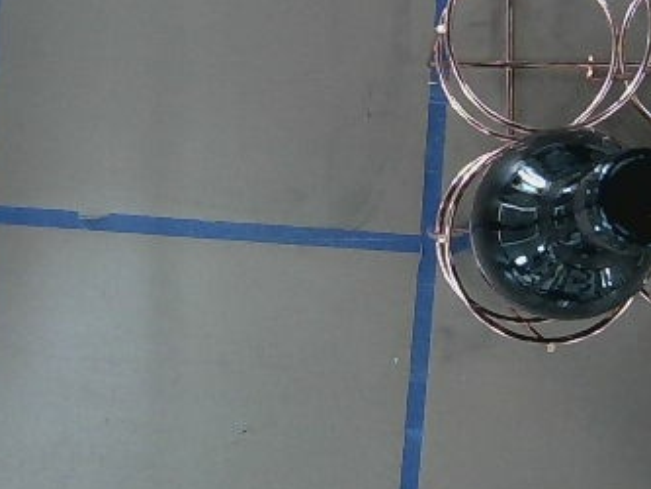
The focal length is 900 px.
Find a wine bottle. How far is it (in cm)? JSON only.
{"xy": [593, 218], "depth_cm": 23.7}
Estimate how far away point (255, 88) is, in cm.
48.7
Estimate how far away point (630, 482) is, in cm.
49.8
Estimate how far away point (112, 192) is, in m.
0.490
